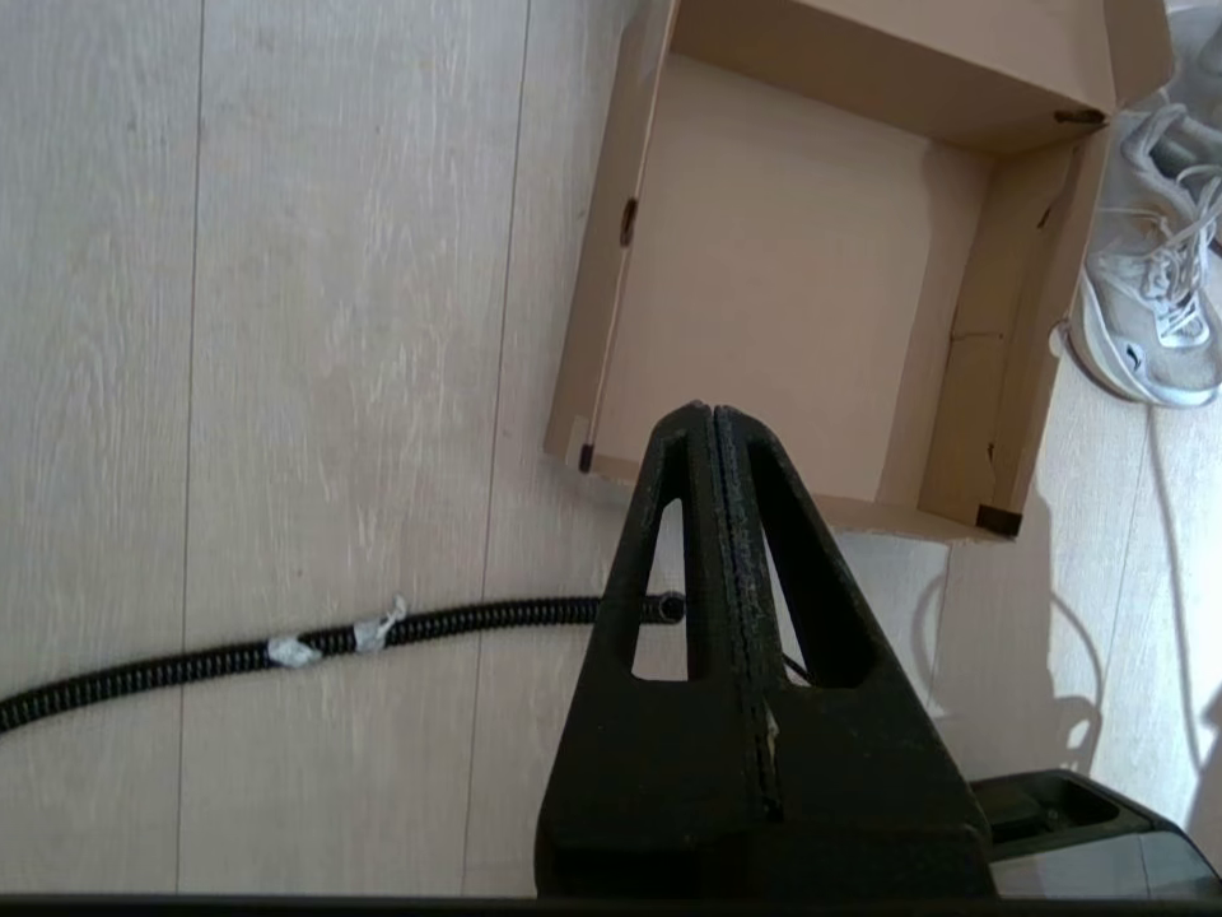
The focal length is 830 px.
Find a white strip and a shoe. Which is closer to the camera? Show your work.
White strip: at (369, 628), depth ≈ 58.6 cm
Shoe: at (1144, 322), depth ≈ 69.3 cm
Depths: 58.6 < 69.3
Closer to the camera: white strip
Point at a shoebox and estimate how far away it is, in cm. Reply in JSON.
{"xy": [857, 148], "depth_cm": 65.0}
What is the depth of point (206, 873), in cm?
59.5
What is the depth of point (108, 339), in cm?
53.2
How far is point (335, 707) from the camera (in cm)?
60.6
